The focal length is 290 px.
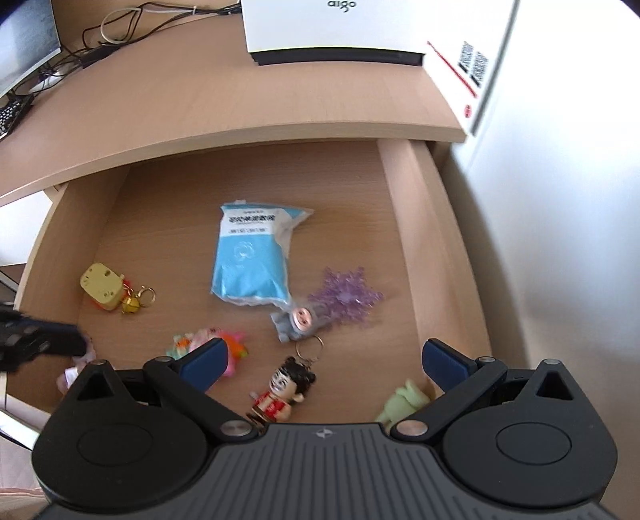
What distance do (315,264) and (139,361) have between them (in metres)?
0.202

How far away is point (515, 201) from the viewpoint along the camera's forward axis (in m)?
0.158

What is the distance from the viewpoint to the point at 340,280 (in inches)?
11.27

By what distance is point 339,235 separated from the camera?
1.014ft

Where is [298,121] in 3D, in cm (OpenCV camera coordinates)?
(-1.6, -12.2, 21.7)

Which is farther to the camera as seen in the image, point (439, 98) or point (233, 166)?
point (233, 166)

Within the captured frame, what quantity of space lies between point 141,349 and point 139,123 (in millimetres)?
227

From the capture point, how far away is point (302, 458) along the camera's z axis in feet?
0.160

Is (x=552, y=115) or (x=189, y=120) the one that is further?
(x=189, y=120)

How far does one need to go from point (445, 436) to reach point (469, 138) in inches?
8.93

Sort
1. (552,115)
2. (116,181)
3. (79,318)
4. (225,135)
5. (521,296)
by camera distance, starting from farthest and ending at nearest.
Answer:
(116,181) → (79,318) → (225,135) → (521,296) → (552,115)

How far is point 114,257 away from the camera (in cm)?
29.7

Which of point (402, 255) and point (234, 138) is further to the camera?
point (402, 255)

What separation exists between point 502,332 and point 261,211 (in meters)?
0.243

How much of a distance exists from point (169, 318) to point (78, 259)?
15.3cm

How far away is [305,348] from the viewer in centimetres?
25.9

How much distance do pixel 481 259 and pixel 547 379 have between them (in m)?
0.162

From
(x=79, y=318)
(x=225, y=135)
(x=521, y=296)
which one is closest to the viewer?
(x=521, y=296)

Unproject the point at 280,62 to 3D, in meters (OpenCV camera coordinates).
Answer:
(-0.042, -0.231, 0.266)

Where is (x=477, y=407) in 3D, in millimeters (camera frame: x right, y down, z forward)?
(42, 35, 66)

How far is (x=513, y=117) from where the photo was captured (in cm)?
14.1

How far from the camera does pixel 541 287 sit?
0.467ft

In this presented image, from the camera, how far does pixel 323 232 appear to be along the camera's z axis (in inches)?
12.24
